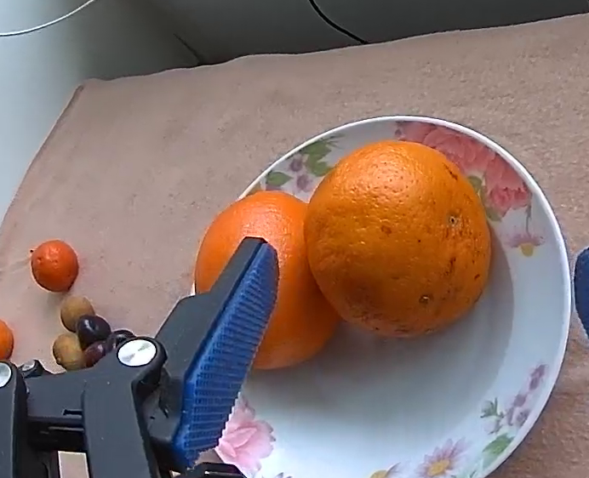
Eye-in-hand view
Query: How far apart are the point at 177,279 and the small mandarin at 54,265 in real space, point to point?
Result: 12.8 cm
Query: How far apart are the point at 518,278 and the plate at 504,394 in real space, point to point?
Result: 4.5 cm
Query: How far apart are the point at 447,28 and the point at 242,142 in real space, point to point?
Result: 23.8 cm
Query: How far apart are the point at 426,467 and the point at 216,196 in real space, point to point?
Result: 21.8 cm
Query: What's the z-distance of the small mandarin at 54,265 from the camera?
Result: 38.5 cm
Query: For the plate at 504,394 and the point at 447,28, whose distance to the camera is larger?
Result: the point at 447,28
